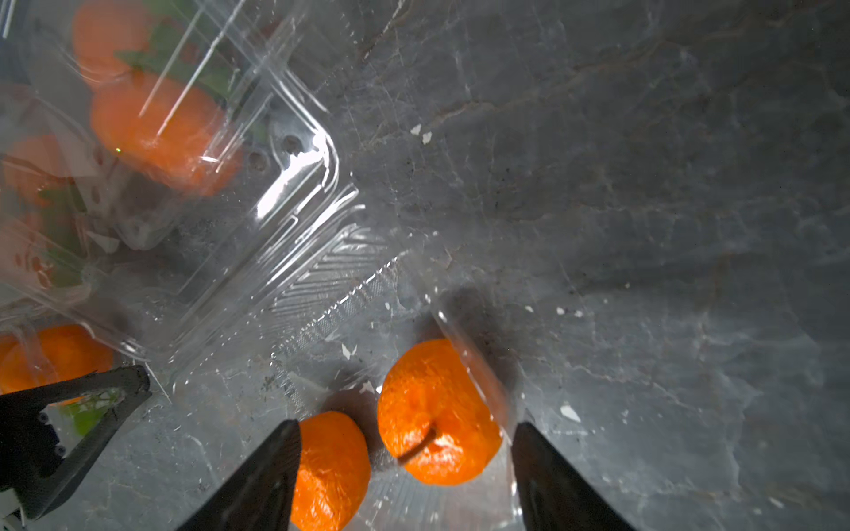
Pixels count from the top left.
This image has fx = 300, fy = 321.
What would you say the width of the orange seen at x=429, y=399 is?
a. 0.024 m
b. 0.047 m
b. 0.047 m
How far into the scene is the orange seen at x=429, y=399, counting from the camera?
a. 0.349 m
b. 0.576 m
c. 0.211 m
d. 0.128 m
d. 0.128 m
